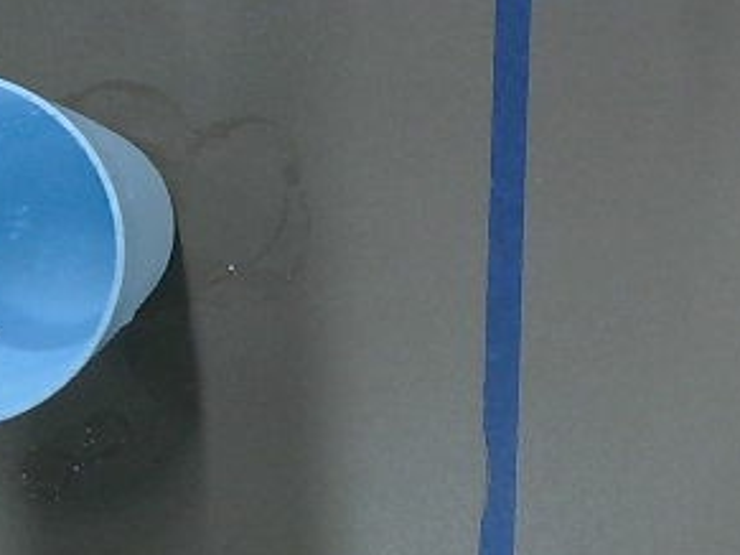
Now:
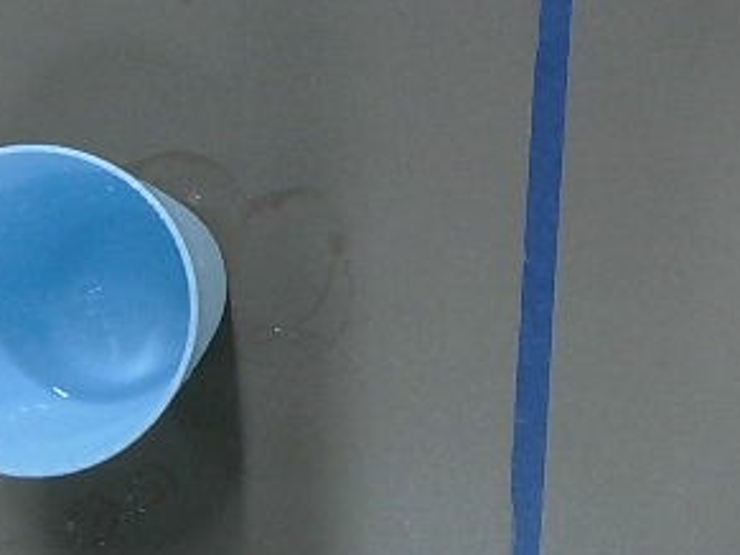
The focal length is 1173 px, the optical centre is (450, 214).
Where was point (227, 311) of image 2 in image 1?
[176, 250]
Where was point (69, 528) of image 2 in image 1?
[23, 482]
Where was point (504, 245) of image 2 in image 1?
[469, 171]
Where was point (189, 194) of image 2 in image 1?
[130, 127]
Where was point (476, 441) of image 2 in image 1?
[445, 379]
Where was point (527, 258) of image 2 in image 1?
[494, 184]
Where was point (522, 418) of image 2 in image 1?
[493, 354]
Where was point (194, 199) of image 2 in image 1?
[136, 132]
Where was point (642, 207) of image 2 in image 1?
[614, 126]
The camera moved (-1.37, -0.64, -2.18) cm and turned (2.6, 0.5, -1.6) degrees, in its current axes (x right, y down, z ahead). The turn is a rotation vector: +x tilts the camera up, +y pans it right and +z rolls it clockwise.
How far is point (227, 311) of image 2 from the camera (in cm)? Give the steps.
Match in image 1: (176, 250)
Lens distortion: small
Without the rotation = (176, 250) rotated by (-2.6, -0.5, 1.6) degrees = (163, 296)
Disparity in x = 163 - 227 = -64 px
Pixels from centre = 163 - 450 = -287 px
Depth = (focal length * move right - pixels from centre * move ahead) / disparity = (1173 * (-1.37) - (-287) * (-2.18)) / (-64) = (-1607.01 - 625.66) / (-64) = -2232.67 / (-64) = 34.9 cm
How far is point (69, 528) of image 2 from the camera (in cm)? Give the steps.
Match in image 1: (23, 482)
Lens distortion: small
Without the rotation = (23, 482) rotated by (-2.6, -0.5, 1.6) degrees = (-2, 527)
Disparity in x = -2 - 69 = -71 px
Pixels from centre = -2 - 450 = -452 px
Depth = (focal length * move right - pixels from centre * move ahead) / disparity = (1173 * (-1.37) - (-452) * (-2.18)) / (-71) = (-1607.01 - 985.36) / (-71) = -2592.37 / (-71) = 36.5 cm
